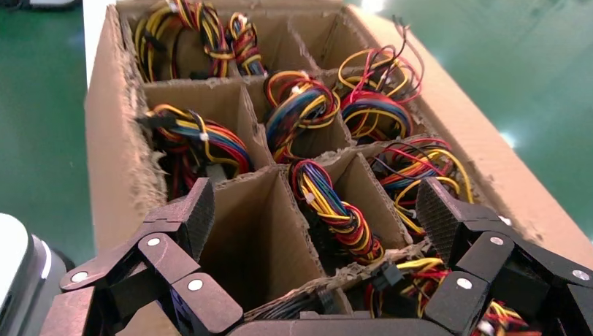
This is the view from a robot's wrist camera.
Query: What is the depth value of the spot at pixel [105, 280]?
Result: 3.4 inches
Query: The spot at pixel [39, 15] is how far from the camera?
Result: 51.9 inches
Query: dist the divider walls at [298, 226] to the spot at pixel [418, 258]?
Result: 3.4 inches
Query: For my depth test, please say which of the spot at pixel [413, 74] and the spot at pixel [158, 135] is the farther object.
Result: the spot at pixel [413, 74]
